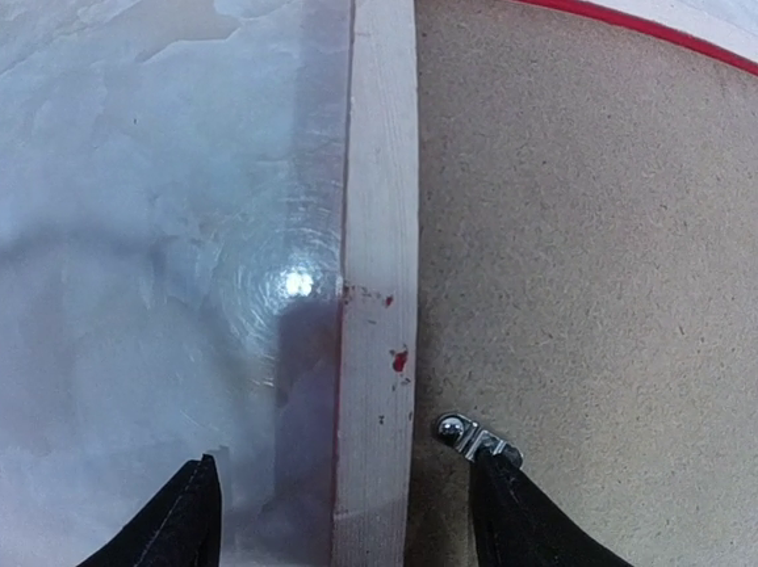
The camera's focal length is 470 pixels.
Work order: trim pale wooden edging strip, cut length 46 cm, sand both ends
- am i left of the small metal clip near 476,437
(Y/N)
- Y
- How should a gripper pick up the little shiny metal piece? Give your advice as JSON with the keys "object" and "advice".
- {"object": "small shiny metal piece", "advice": "Line the fingertips up with its long sides, close gently, and check the grip before lifting, as smooth metal can slip."}
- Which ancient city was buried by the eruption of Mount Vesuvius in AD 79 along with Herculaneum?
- Pompeii
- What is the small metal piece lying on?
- The brown board
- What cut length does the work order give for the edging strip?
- 46 cm
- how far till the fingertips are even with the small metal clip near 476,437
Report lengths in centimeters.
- 0.7 centimetres
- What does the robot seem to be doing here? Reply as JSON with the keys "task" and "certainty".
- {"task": "possibly reaching toward the small shiny metal piece on the brown board", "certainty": "low"}
